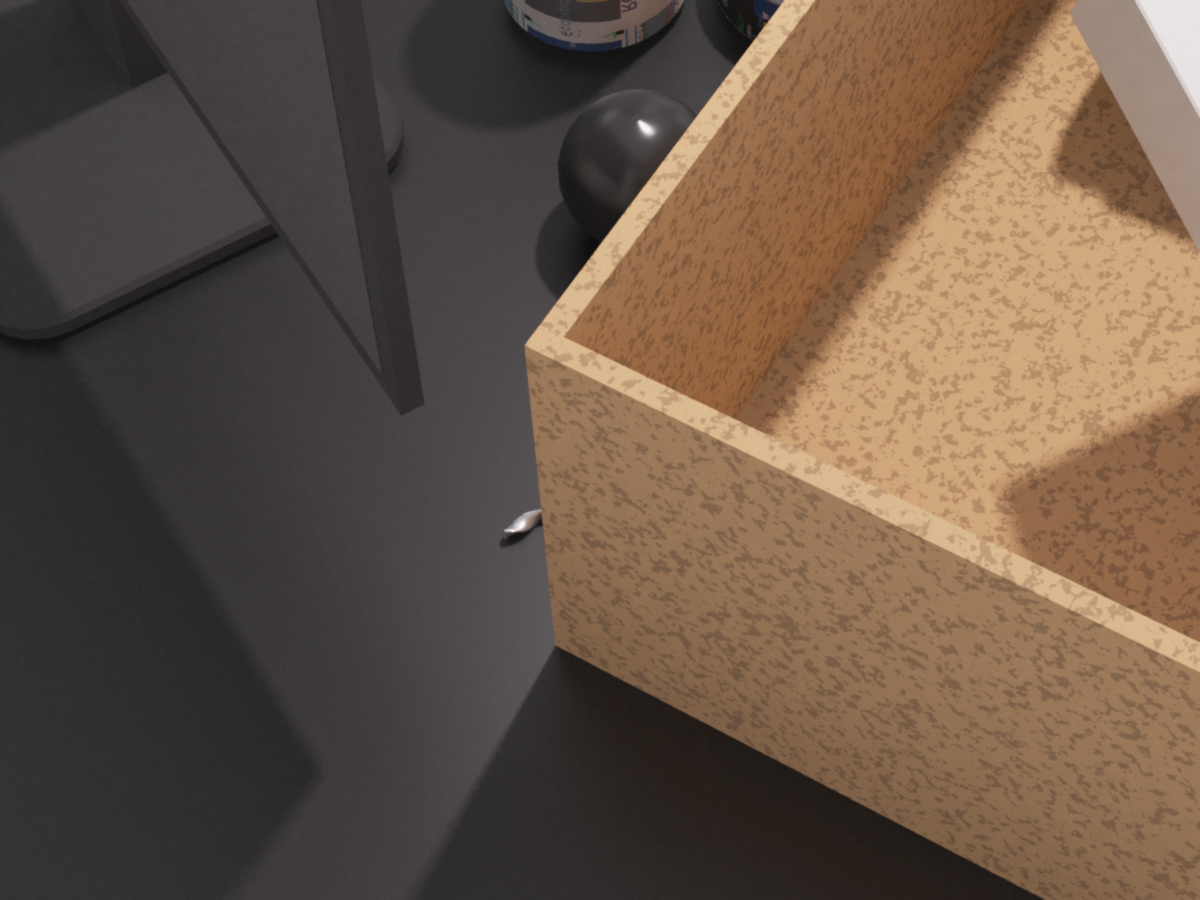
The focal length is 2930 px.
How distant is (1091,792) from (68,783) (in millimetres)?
328

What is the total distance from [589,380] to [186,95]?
0.211m

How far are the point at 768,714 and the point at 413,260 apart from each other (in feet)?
0.773

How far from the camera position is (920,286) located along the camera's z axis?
1.030m

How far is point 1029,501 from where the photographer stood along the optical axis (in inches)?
38.56

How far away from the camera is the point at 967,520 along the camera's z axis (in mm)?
976

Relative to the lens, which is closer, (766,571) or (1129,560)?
(766,571)

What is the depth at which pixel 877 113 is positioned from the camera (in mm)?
992

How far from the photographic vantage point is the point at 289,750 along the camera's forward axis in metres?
0.942

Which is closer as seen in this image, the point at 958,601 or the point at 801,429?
the point at 958,601

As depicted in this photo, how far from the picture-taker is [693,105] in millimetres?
1083

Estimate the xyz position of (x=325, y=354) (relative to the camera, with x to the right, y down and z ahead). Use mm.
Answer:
(-96, -33, 1027)

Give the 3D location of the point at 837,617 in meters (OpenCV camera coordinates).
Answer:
(0.068, 0.048, 0.838)

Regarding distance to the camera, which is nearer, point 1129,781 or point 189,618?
point 1129,781

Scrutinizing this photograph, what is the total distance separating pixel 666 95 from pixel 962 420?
15.3 cm

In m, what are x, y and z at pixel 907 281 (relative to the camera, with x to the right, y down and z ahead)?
(0.108, -0.059, 1.031)

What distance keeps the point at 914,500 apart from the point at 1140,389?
9.0 cm

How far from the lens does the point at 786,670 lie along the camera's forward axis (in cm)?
88.2

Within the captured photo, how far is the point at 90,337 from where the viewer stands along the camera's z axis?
1.035m

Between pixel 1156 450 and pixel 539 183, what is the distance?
244mm

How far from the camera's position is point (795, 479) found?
2.597 ft
